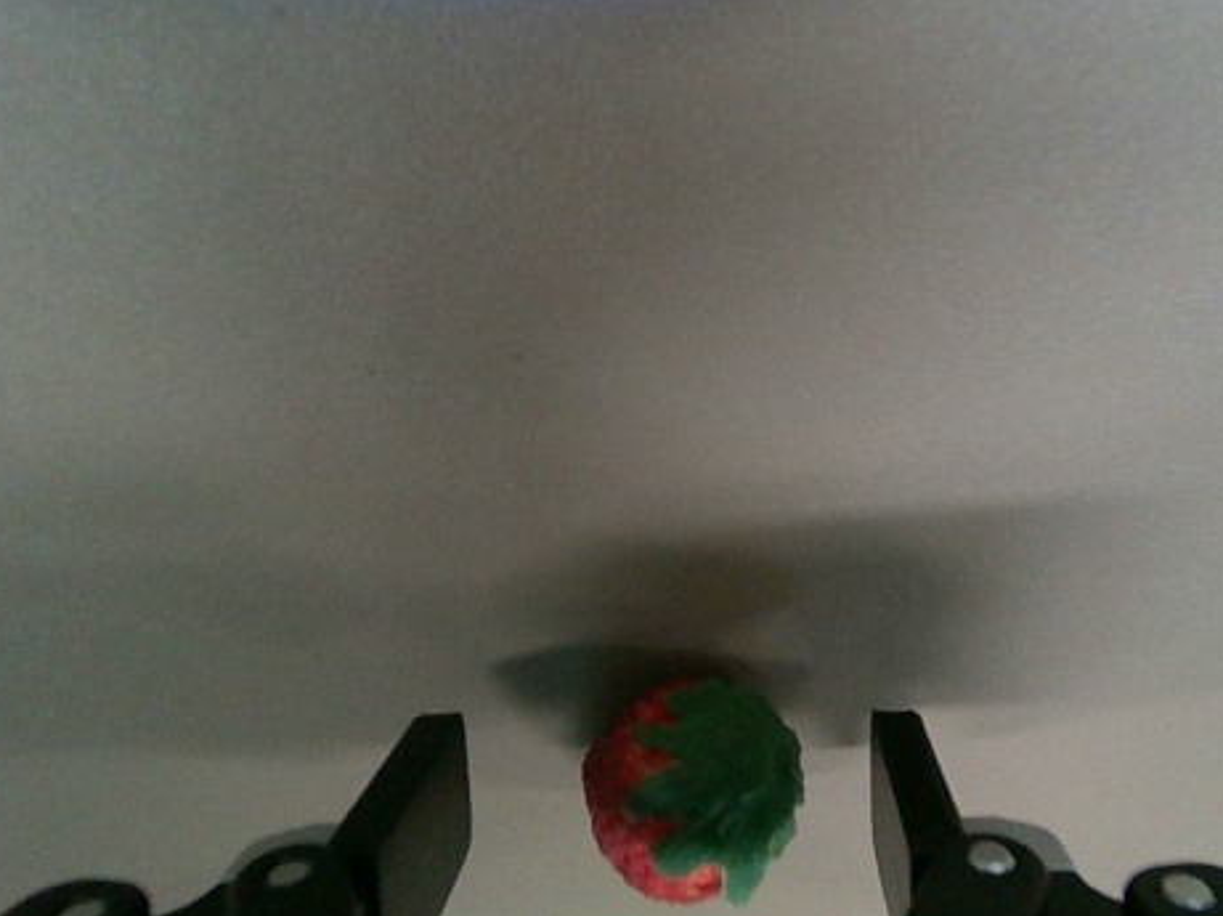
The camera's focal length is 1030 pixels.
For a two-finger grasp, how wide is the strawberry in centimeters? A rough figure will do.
3 centimetres
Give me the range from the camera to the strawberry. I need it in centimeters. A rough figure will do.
15 centimetres
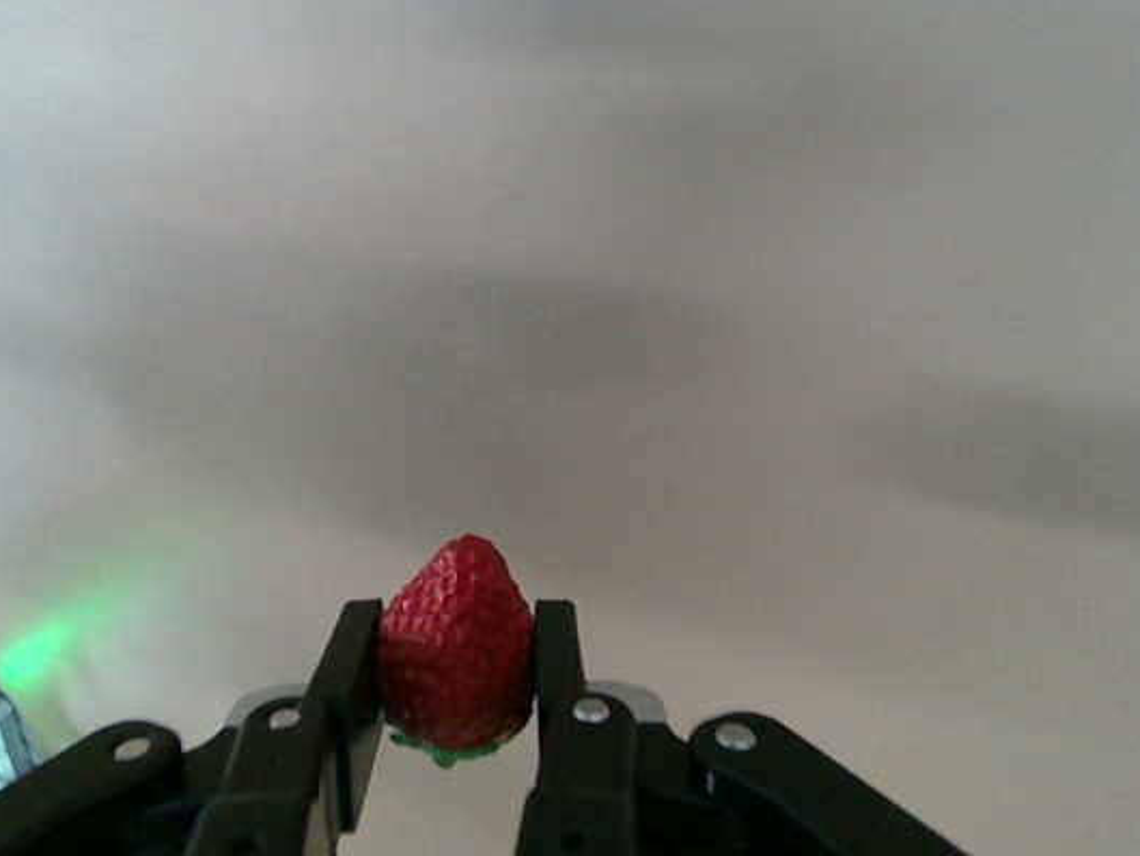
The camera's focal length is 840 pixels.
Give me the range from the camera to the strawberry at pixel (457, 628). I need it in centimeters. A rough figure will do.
14 centimetres
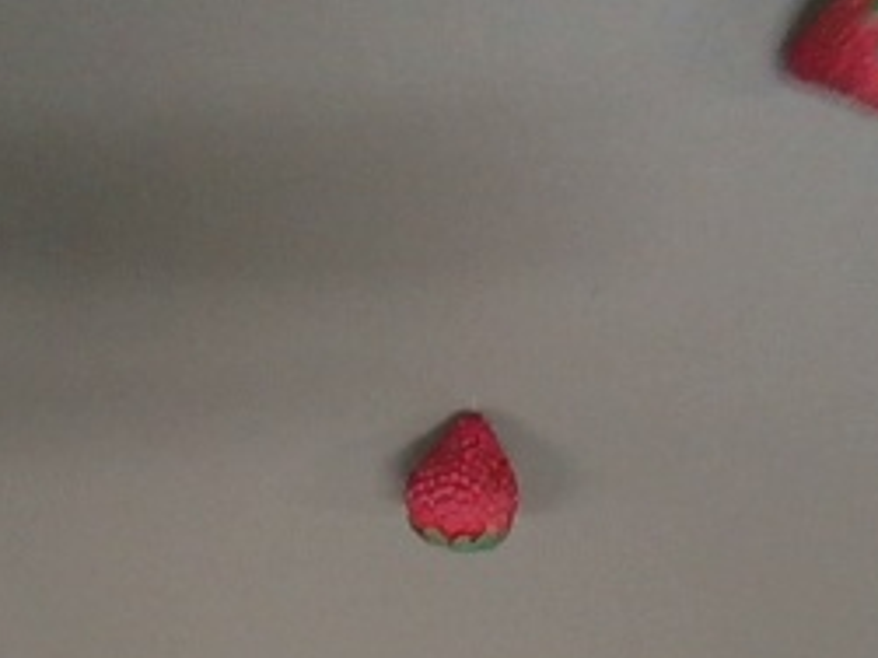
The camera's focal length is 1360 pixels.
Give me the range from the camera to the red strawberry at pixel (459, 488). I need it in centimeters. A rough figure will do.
38 centimetres
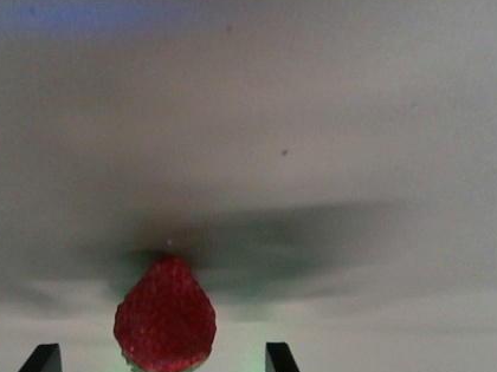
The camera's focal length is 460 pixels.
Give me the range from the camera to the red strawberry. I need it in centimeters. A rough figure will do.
14 centimetres
